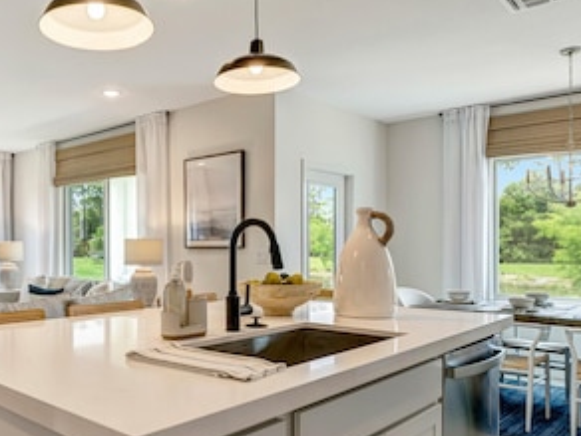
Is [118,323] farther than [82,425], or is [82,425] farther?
[118,323]

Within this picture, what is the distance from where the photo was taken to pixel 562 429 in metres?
4.04

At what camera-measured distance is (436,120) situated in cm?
605

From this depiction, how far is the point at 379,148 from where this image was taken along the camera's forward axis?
624 cm

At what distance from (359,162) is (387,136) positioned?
670 millimetres

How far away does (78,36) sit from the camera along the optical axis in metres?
1.87

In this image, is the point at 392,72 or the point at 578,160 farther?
the point at 578,160

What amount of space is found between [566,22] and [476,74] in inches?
39.2

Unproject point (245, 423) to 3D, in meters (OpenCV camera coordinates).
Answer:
(-0.09, 0.38, 1.02)

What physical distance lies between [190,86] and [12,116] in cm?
208

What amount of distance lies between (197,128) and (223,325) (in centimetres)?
355

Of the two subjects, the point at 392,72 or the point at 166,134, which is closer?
the point at 392,72

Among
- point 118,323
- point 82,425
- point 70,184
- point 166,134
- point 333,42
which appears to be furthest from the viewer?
point 70,184

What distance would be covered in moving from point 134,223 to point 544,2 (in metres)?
4.47

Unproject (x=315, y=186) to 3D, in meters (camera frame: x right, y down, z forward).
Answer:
(0.18, -0.29, 5.48)

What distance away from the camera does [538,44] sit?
4098 millimetres

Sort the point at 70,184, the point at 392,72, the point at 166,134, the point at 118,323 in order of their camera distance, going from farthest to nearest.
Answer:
1. the point at 70,184
2. the point at 166,134
3. the point at 392,72
4. the point at 118,323

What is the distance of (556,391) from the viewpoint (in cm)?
492

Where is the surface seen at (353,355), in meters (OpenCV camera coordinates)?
(0.15, 0.37, 1.52)

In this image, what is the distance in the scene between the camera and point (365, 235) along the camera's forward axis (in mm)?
2275

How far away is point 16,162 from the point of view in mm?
7360

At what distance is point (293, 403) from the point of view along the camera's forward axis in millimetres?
1151

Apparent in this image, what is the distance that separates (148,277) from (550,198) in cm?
338
